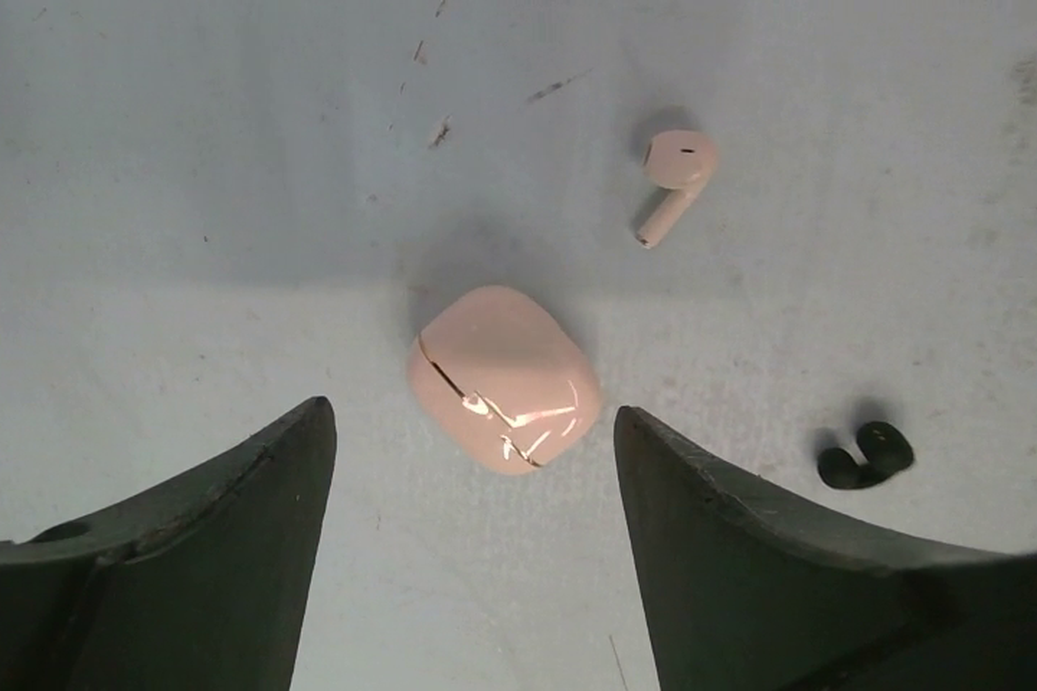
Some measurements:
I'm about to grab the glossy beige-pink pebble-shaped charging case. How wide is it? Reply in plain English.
Approximately 52 mm.
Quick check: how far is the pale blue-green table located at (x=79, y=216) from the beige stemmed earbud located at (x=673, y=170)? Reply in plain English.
About 166 mm, straight-line.
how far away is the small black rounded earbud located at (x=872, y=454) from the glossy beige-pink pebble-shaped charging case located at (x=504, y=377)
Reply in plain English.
Roughly 115 mm in a straight line.
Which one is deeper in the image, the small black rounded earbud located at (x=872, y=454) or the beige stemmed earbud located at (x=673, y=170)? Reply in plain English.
The small black rounded earbud is more distant.
